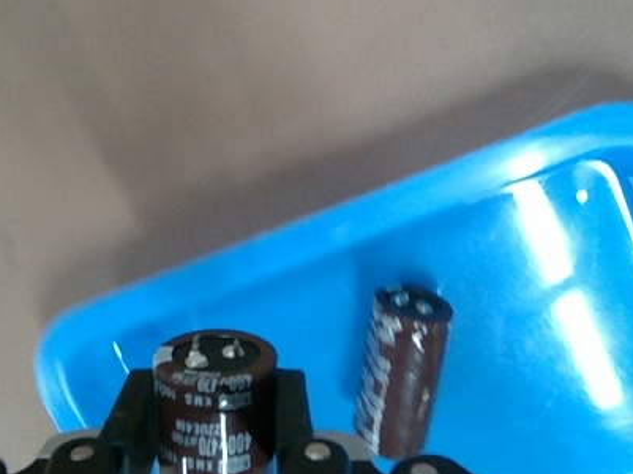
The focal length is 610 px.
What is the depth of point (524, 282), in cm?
23.4
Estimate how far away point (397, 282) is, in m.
0.24
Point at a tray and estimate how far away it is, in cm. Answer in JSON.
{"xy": [586, 244], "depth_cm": 22.6}
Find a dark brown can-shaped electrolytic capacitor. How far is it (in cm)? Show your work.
Position in the image: (411, 323)
Opposite edges: (385, 455), (416, 287)
Size in the image = √((416 − 385)² + (455 − 287)²) = 171 px
Actual size ≈ 6.4 cm
Distance = focal length × actual size / size in the image = 610 × 6.4 / 171 = 22.8 cm
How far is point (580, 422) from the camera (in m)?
0.25
